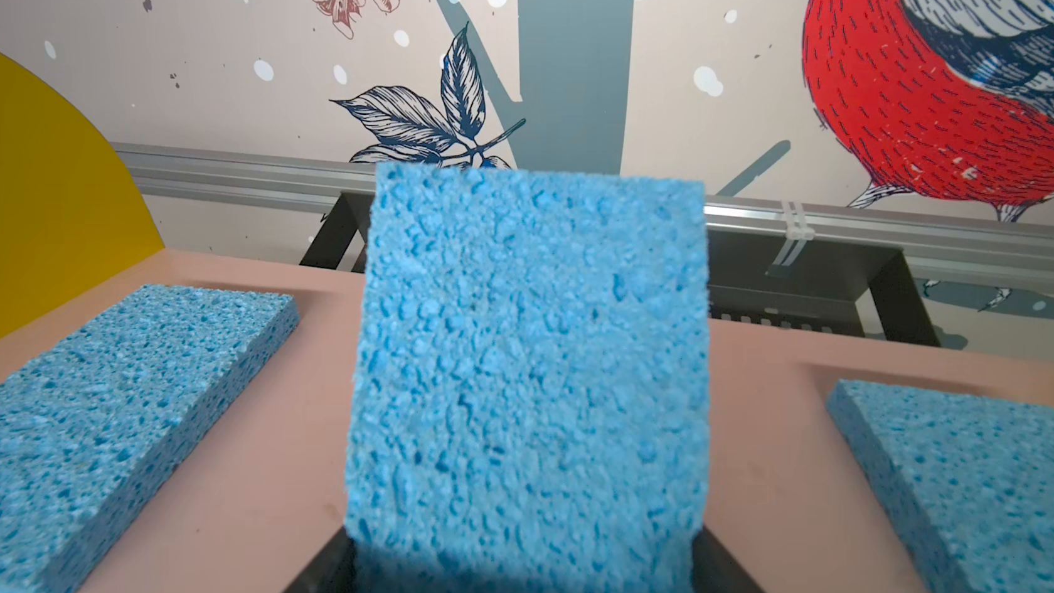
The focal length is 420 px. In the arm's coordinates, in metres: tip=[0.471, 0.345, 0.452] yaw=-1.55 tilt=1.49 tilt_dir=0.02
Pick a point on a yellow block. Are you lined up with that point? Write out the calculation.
Yellow block: at (39, 222)
Where the gripper would land if lowered straight down: (520, 534)
Error right in the image ~ -0.228 m
Error up in the image ~ 0.135 m
Image right, in the arm's axes = (cos(yaw), sin(yaw)) = (cos(-1.55), sin(-1.55)) = (0.021, -1.000)
Image up, in the arm's axes = (-sin(yaw), cos(yaw)) = (1.000, 0.021)
Move = error right * image right + error up * image up = -0.228 * (0.021, -1.000) + 0.135 * (1.000, 0.021) = (0.130, 0.231) m
Goal = tip + move = (0.471, 0.345) + (0.130, 0.231) = (0.601, 0.576) m
Length of the move = sqrt(0.130**2 + 0.231**2) = 0.265 m
Lined up (within 0.02 m)? 0.265 >= 0.02, so no
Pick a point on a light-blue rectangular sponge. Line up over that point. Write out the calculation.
Light-blue rectangular sponge: at (56, 454)
Where the gripper would land if lowered straight down: (520, 534)
Error right in the image ~ -0.141 m
Error up in the image ~ 0.033 m
Image right, in the arm's axes = (cos(yaw), sin(yaw)) = (cos(-1.55), sin(-1.55)) = (0.021, -1.000)
Image up, in the arm's axes = (-sin(yaw), cos(yaw)) = (1.000, 0.021)
Move = error right * image right + error up * image up = -0.141 * (0.021, -1.000) + 0.033 * (1.000, 0.021) = (0.030, 0.142) m
Goal = tip + move = (0.471, 0.345) + (0.030, 0.142) = (0.501, 0.487) m
Length of the move = sqrt(0.030**2 + 0.142**2) = 0.145 m
Lined up before the move (within 0.02 m)? 0.145 >= 0.02, so no
